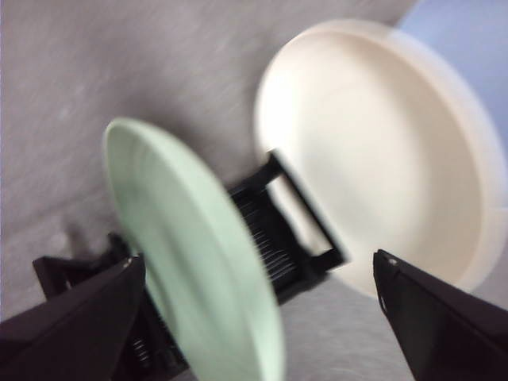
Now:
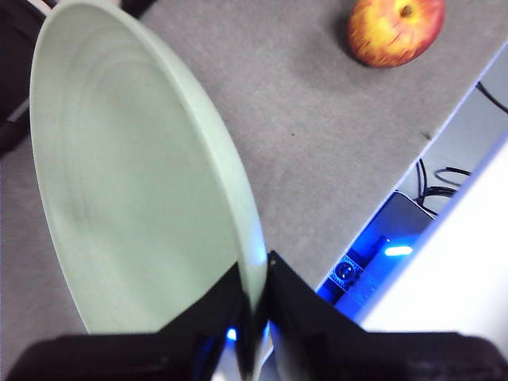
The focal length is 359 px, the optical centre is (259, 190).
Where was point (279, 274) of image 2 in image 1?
on the gripper
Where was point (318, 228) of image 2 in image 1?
out of view
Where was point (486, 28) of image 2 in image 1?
out of view
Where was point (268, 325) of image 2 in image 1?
on the gripper
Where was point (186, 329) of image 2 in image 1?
on the gripper
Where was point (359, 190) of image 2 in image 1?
out of view
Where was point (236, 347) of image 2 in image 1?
on the gripper
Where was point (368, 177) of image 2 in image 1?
out of view
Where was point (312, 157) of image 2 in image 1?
out of view
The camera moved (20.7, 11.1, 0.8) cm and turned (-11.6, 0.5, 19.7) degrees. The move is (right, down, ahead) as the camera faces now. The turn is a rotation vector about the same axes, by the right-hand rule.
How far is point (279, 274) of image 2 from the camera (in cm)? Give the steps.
In image 1: it moves with the camera, so can't triangulate
Depth by eye ≈ 10.9 cm
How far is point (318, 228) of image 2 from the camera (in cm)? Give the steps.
In image 1: out of view, so can't triangulate
Depth by eye ≈ 32.2 cm
